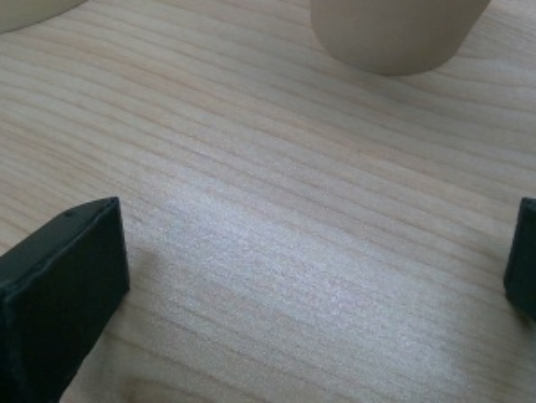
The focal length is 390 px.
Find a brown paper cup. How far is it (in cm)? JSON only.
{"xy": [394, 17], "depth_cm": 10.4}
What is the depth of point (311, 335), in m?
0.093
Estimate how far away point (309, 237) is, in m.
0.103
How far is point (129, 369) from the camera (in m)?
0.090
